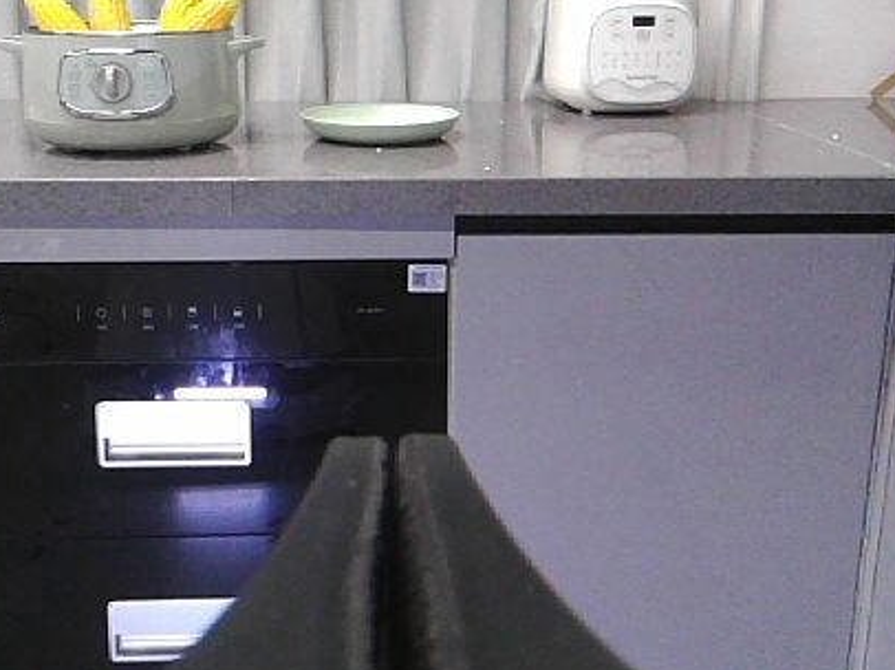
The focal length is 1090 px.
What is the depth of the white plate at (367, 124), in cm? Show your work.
Actual span ≈ 17.6 cm
Edge pixels: (307, 124), (453, 124)
Span in pixels = 453 - 307 = 146 px
Distance from the camera = focal length * actual span / span in pixels = 1090 * 17.6 / 146 = 131.4 cm
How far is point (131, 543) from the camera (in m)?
1.22
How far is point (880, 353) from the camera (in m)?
1.17
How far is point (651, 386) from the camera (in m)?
1.19
